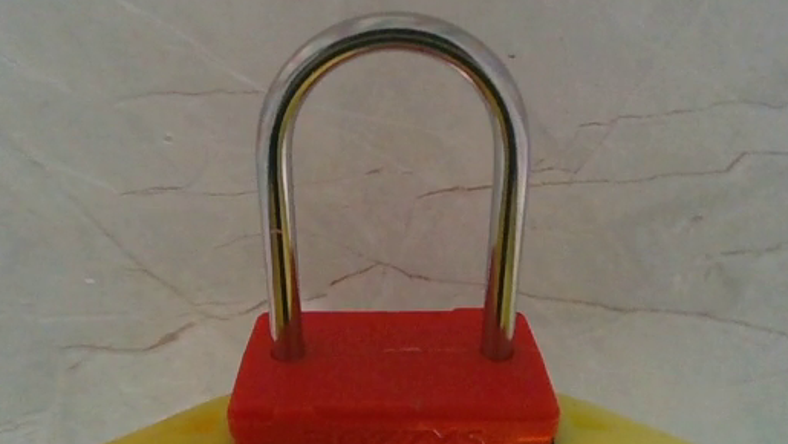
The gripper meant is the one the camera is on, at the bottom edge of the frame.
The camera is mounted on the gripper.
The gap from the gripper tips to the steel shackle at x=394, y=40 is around 5.8 cm.
